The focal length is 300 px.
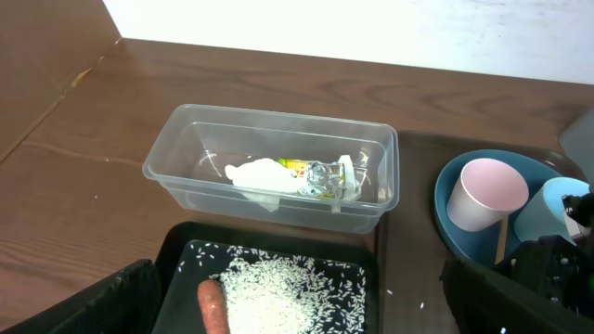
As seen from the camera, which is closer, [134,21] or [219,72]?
[219,72]

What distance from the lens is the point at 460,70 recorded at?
0.619 meters

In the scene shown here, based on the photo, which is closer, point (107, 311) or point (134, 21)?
point (107, 311)

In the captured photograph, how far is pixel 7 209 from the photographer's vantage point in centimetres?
45.9

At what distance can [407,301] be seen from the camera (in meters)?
0.367

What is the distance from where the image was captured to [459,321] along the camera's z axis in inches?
3.46

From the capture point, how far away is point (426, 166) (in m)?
0.482

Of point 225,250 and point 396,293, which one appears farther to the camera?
point 225,250

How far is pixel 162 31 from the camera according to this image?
0.697 m

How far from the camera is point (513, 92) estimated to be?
1.906ft

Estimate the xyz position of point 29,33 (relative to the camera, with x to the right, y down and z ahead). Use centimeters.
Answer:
(-48.1, -23.8, 53.2)

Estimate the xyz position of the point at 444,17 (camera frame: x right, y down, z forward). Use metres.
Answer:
(0.264, -0.275, 0.545)

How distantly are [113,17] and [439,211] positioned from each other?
2.616 ft

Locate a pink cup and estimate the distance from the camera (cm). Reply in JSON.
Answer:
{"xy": [487, 194], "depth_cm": 36.9}

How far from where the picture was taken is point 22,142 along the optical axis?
540mm

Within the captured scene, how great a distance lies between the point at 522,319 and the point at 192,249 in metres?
0.404

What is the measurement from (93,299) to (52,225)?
0.494m

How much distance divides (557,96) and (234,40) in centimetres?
66.6
